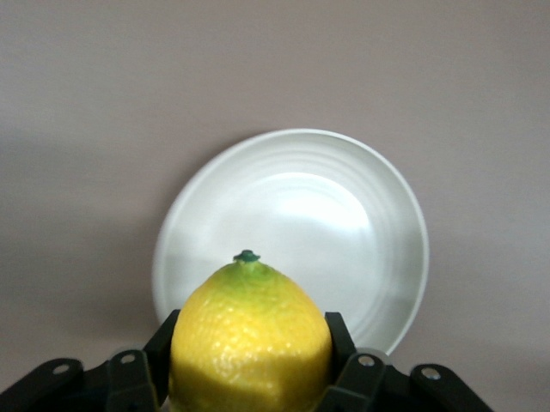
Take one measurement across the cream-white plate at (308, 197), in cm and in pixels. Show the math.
Physical span ≈ 19.1 cm
Opposite edges: (168, 214), (427, 252)
Span in the image = √((427 − 168)² + (252 − 214)²) = 262 px
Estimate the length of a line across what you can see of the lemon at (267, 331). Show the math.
Physical span ≈ 5.6 cm
Opposite edges: (174, 331), (329, 331)
Span in the image = 329 − 174 = 155 px
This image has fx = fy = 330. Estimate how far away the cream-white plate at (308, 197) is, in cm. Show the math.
Distance from the camera = focal length × physical span ÷ span in the image = 330 × 19.1 ÷ 262 = 24.1 cm
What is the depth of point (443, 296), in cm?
29.7
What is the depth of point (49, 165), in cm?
20.2
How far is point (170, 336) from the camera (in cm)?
13.1
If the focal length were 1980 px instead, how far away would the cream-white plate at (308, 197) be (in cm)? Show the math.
Distance from the camera = focal length × physical span ÷ span in the image = 1980 × 19.1 ÷ 262 = 144.3 cm
